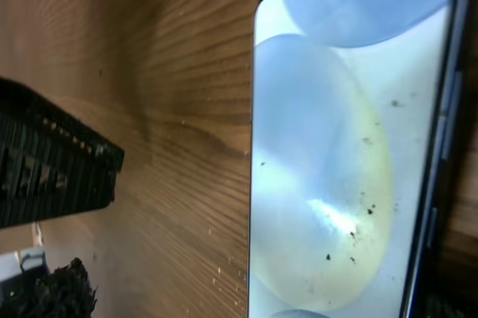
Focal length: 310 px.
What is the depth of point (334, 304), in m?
0.11
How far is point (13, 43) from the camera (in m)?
0.56
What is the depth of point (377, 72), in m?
0.08
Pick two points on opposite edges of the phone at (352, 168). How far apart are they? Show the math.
True span ≈ 6.8 cm
Edge pixels: (251, 166), (441, 171)
Apparent span = √((441 - 251)² + (171 - 166)²) = 190 px
